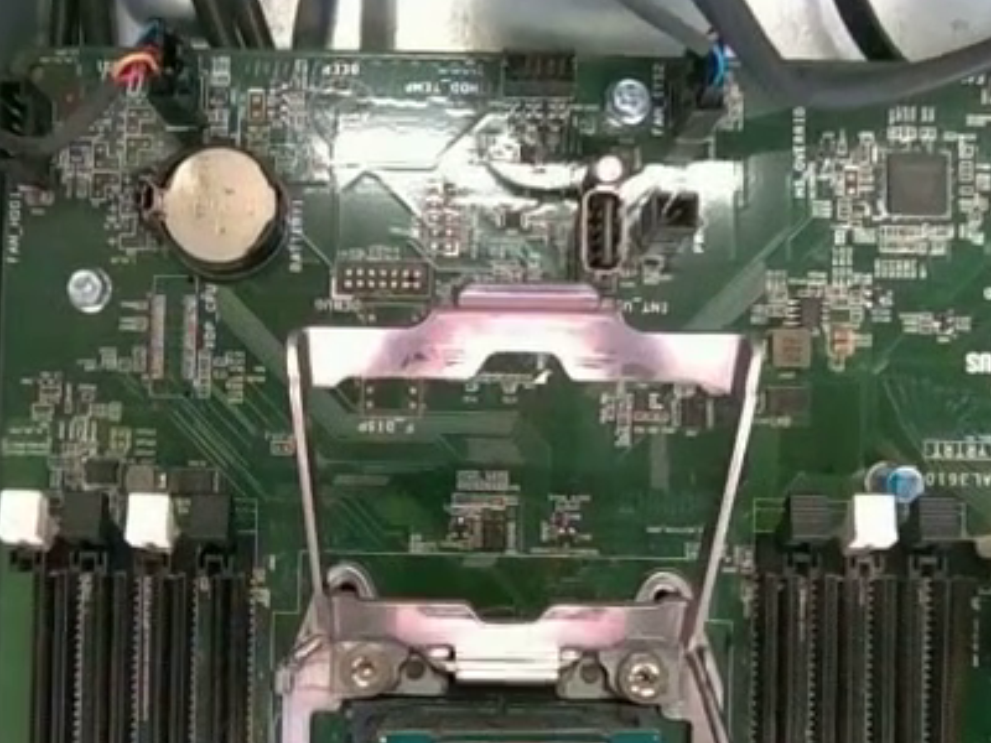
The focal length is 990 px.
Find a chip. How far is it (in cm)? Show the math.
Position in the image: (915, 174)
Edges: (885, 184), (950, 184)
Size in pixels = 950 - 885 = 65 px
Physical size ≈ 1.1 cm
Distance from the camera = focal length × physical size / size in pixels = 990 × 1.1 / 65 = 16.8 cm
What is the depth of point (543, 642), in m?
0.167
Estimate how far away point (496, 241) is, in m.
0.173
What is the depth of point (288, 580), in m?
0.171
